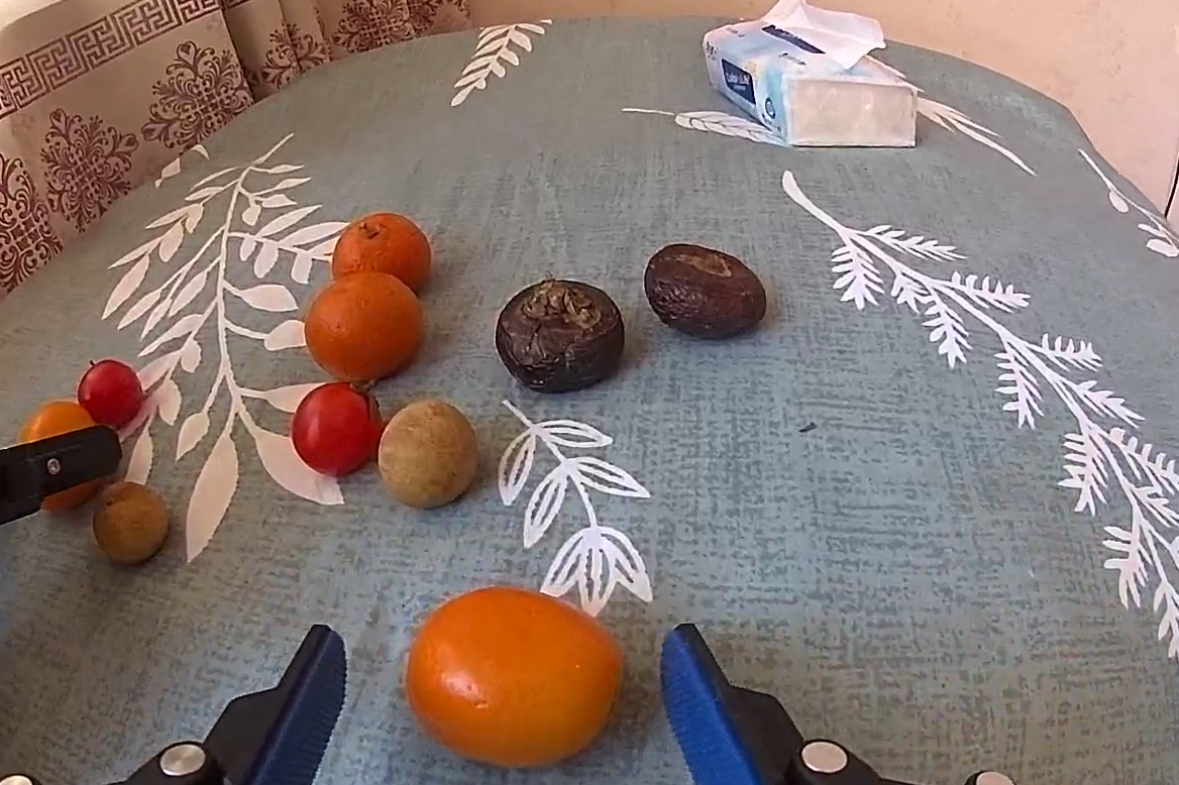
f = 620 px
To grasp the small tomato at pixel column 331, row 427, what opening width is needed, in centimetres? 2.7
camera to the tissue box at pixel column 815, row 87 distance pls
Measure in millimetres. 247
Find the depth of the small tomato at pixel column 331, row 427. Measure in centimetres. 17.4
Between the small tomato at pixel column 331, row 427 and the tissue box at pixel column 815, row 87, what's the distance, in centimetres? 29.7
